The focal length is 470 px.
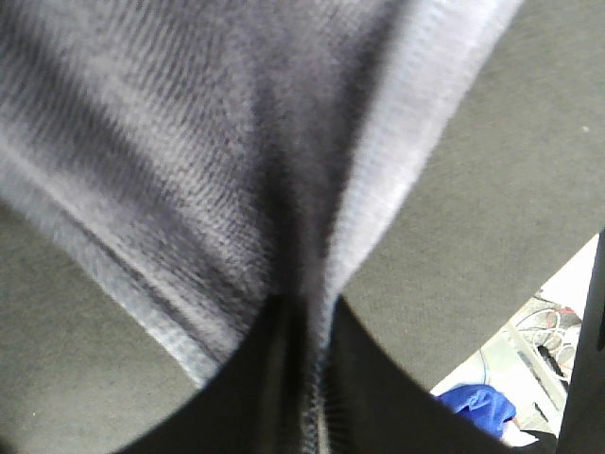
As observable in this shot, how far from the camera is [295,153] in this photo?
112mm

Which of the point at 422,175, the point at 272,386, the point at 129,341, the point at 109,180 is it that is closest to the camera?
the point at 272,386

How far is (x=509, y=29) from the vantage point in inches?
4.46

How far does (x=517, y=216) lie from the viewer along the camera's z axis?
0.160 m

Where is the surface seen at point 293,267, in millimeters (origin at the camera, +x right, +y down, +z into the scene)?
(-2, 16, 120)

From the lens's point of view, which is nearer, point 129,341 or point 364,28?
point 364,28

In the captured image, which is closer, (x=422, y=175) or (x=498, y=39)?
(x=498, y=39)

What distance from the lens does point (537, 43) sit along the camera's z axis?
0.386ft

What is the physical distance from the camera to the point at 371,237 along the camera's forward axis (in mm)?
148

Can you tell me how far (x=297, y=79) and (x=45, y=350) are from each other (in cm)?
12.1

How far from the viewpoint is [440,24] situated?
10.3 centimetres

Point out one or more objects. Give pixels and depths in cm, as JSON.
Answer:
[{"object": "hemmed cloth", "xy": [236, 142], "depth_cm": 10.8}]

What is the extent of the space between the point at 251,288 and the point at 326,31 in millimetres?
64

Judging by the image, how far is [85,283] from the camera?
0.138 m

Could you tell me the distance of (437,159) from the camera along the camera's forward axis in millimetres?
135

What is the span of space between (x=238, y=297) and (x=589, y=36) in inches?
4.38

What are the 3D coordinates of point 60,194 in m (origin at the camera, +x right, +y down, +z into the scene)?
(-0.054, -0.003, 0.105)

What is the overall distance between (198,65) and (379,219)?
0.072 metres
